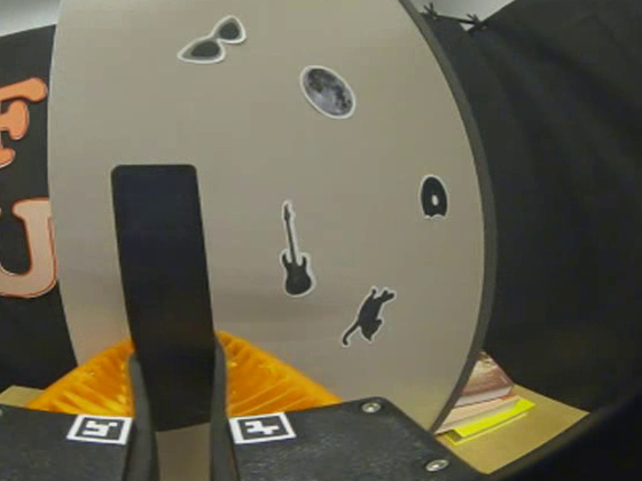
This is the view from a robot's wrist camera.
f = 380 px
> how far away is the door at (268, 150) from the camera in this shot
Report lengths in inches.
7.0 inches
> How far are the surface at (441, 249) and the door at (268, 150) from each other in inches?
5.4 inches
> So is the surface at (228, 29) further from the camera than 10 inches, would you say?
no
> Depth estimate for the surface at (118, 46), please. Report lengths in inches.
5.0 inches
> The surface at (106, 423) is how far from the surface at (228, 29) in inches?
8.2 inches
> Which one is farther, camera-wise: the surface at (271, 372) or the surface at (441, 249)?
the surface at (441, 249)
